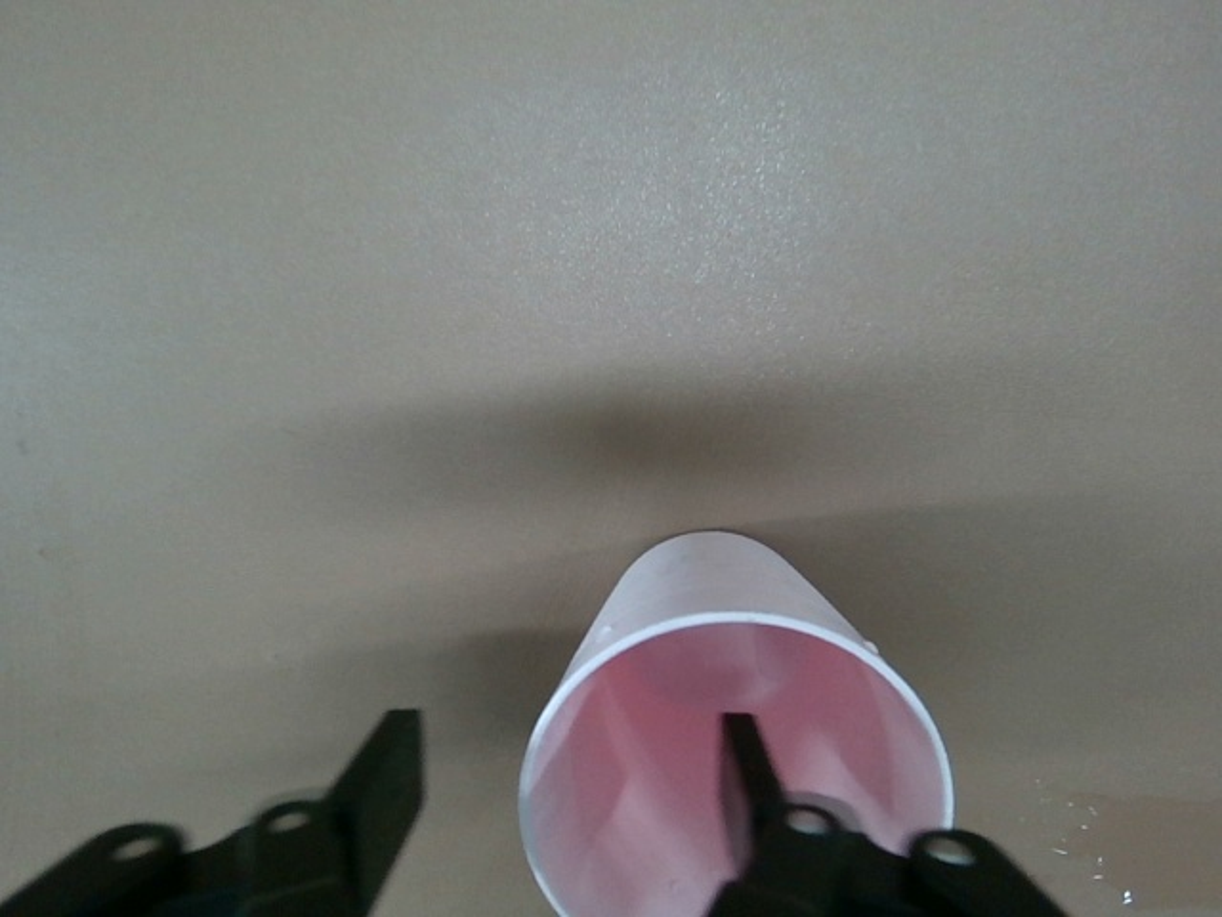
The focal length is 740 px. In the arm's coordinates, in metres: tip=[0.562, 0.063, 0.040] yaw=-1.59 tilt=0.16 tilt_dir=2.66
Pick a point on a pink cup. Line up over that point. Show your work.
Pink cup: at (659, 765)
Where the gripper would land: (570, 746)
Gap right in the picture ≈ 0.019 m
Gap up in the picture ≈ -0.018 m
Picture right, in the arm's axes = (cos(yaw), sin(yaw)) = (cos(-1.59), sin(-1.59)) = (-0.019, -1.000)
Picture up, in the arm's axes = (-sin(yaw), cos(yaw)) = (1.000, -0.019)
Move = gap right · picture right + gap up · picture up = 0.019 · (-0.019, -1.000) + (-0.018) · (1.000, -0.019) = (-0.018, -0.019) m
New position = tip + move = (0.562, 0.063) + (-0.018, -0.019) = (0.544, 0.044) m
Length of the move = √((-0.018)² + (-0.019)²) = 0.026 m
Already lined up (within 0.02 m)? 0.026 ≥ 0.02, so no
